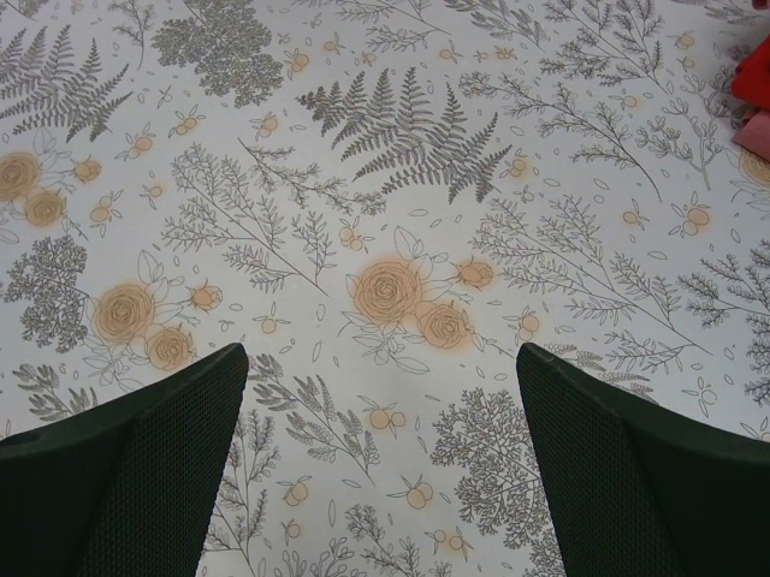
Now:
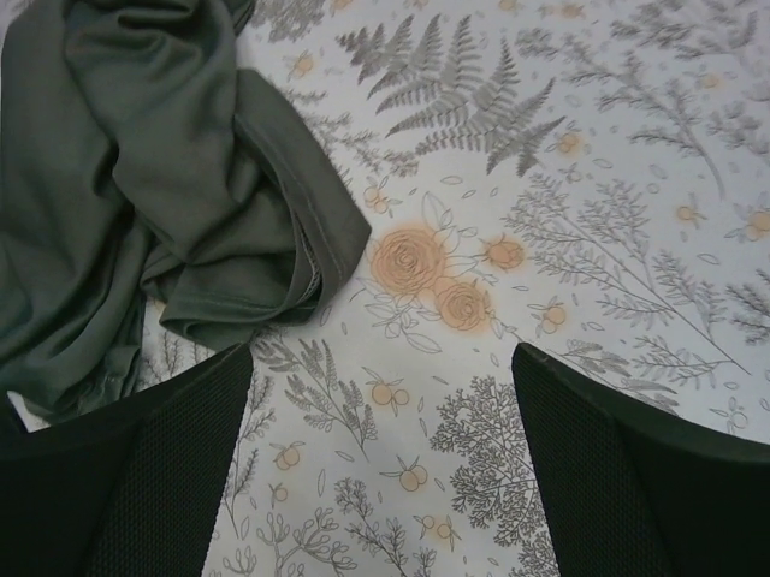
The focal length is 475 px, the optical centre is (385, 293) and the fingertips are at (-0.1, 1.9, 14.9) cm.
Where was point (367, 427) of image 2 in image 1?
[369, 452]
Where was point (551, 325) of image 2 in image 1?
[527, 333]
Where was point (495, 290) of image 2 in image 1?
[471, 307]
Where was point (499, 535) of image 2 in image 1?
[509, 538]
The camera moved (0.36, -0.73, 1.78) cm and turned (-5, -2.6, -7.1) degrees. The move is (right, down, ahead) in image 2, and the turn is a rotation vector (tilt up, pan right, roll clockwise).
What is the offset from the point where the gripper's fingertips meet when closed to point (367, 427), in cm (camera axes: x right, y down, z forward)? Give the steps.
Same point in image 1: (369, 452)
Lens distortion: small
Without the rotation = (369, 452) rotated by (5, 2.6, 7.1) degrees = (374, 405)
Disparity in y = 405 - 427 = -22 px
Pixels from centre = 405 - 293 = 112 px
Depth = (focal length * move down - pixels from centre * move ahead) / disparity = (475 * (-0.73) - 112 * 1.78) / (-22) = (-346.75 - 199.36) / (-22) = -546.11 / (-22) = 24.8 cm
Right of the camera = (x - centre x) * depth / focal length = (367 - 385) * 24.8 / 475 = -0.9 cm
Down from the camera = (y - centre y) * depth / focal length = (427 - 293) * 24.8 / 475 = 7.0 cm
Offset = (right, down, depth) - fingertips = (-0.9, 7.0, 24.8) - (-0.1, 1.9, 14.9) = (-0.8, 5.1, 9.9) cm
Would closing now pinch that exact spot? no
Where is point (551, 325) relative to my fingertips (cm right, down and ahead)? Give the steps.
Same point in image 1: (527, 333)
Lens distortion: small
Without the rotation = (527, 333) rotated by (5, 2.6, 7.1) degrees = (546, 311)
Disparity in y = 311 - 325 = -14 px
Pixels from centre = 311 - 293 = 18 px
Depth = (focal length * move down - pixels from centre * move ahead) / disparity = (475 * (-0.73) - 18 * 1.78) / (-14) = (-346.75 - 32.04) / (-14) = -378.79 / (-14) = 27.1 cm
Right of the camera = (x - centre x) * depth / focal length = (551 - 385) * 27.1 / 475 = 9.5 cm
Down from the camera = (y - centre y) * depth / focal length = (325 - 293) * 27.1 / 475 = 1.8 cm
Offset = (right, down, depth) - fingertips = (9.5, 1.8, 27.1) - (-0.1, 1.9, 14.9) = (9.6, -0.1, 12.2) cm
Would closing now pinch that exact spot? no
